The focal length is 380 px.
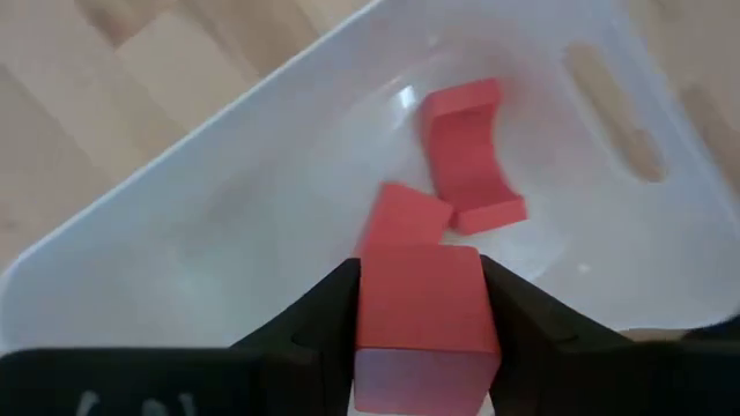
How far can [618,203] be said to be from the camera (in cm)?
19.6

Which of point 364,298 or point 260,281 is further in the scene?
point 260,281

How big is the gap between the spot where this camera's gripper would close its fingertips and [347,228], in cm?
8.1

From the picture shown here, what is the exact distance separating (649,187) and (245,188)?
20.8 cm

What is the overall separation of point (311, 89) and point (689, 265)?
8.72 inches

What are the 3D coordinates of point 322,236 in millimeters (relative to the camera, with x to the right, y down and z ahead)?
(-26, 13, 185)

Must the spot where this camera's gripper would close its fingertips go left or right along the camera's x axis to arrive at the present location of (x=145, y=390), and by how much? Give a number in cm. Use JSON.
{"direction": "left", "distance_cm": 3.2}

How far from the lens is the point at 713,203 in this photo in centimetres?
19.9

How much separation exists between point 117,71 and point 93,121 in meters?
0.027

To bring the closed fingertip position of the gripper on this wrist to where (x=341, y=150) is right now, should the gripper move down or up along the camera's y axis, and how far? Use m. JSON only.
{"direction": "up", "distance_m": 0.048}

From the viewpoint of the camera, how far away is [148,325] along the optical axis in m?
0.186

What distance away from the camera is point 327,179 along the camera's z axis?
184mm

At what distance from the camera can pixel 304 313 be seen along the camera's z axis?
69mm

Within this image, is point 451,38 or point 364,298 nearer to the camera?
point 364,298

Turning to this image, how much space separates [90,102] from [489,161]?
0.189 metres

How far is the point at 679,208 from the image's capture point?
198 mm

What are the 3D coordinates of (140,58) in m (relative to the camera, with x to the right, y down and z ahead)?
(-0.111, -0.072, 0.174)

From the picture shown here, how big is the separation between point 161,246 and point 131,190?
3.1 cm

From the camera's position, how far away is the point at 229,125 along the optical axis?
0.589 ft

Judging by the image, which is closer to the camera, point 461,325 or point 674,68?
point 461,325

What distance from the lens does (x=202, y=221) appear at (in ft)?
0.596

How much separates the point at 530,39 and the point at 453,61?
0.040 m

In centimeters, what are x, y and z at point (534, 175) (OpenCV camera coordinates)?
(8.2, -1.8, 19.1)

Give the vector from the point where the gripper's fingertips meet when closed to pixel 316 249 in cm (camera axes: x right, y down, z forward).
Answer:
(-4.0, 0.0, 7.6)

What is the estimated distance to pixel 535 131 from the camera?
18.9cm
